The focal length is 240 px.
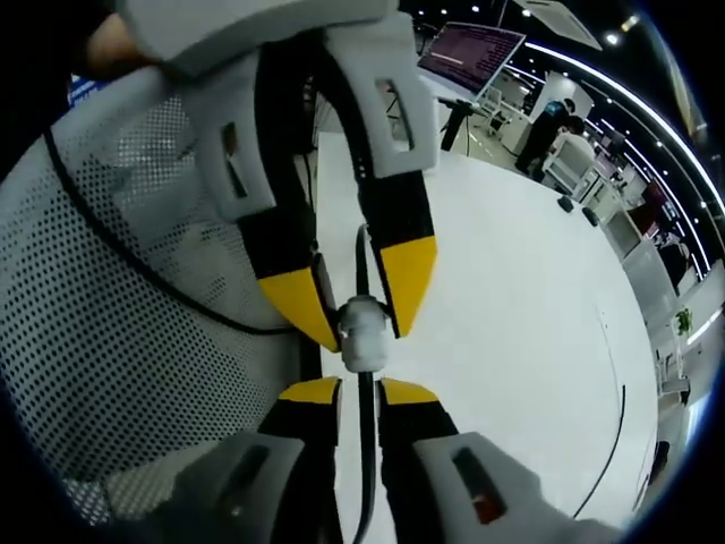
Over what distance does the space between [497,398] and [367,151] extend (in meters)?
0.268

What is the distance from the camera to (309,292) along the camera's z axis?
0.264ft

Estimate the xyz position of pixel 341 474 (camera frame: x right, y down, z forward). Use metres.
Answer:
(-0.017, 0.165, 0.147)

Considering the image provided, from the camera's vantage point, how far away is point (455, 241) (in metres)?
0.324

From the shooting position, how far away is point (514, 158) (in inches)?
113.10

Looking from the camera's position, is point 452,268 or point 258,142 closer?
point 258,142

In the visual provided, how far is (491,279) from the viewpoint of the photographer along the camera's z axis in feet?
0.982

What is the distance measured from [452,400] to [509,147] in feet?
13.721

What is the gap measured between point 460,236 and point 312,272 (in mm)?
308

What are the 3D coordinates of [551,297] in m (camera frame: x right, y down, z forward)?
(0.319, 0.037, 0.311)

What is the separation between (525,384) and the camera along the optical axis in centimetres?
22.0

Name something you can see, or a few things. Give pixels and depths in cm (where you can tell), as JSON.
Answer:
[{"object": "cable", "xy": [365, 465]}, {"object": "gland", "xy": [363, 329], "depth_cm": 9.1}]

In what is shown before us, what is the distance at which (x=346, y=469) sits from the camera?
5.93 inches

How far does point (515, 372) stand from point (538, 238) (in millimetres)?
316

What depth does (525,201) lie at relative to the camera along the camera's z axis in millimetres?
478

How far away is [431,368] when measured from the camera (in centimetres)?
21.7

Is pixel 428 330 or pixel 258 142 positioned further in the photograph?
pixel 428 330

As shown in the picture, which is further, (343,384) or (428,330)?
(428,330)
